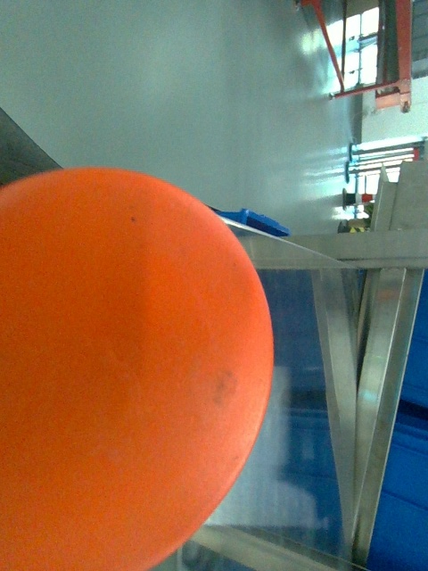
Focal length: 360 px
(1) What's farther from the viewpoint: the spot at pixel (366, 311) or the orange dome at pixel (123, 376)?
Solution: The spot at pixel (366, 311).
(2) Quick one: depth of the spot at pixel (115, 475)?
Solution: 6.0 centimetres.
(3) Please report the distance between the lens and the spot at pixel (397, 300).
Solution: 63.4 centimetres.
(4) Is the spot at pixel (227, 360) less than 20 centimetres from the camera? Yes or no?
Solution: Yes.
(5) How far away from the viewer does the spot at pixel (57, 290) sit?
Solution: 5.7 centimetres.
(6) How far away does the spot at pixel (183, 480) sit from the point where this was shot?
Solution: 6.6 centimetres.
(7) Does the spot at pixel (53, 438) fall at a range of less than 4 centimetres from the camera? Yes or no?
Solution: No.
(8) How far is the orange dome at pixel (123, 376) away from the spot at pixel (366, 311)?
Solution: 68.4 centimetres.
